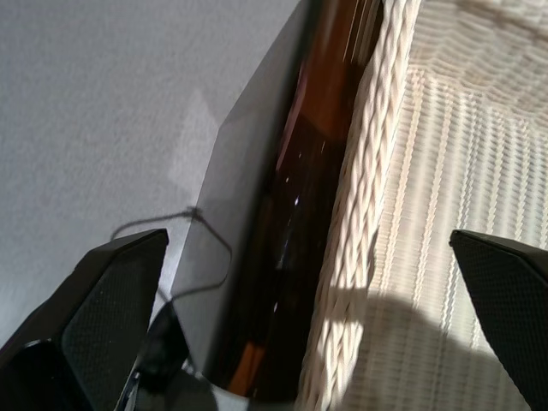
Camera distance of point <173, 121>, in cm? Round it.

Approx. 52 centimetres.

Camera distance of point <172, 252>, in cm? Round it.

Approx. 50 centimetres.

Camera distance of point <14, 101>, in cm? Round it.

Approx. 49 centimetres.

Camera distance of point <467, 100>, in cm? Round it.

Approx. 22 centimetres.

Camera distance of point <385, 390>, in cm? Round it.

Approx. 20 centimetres.

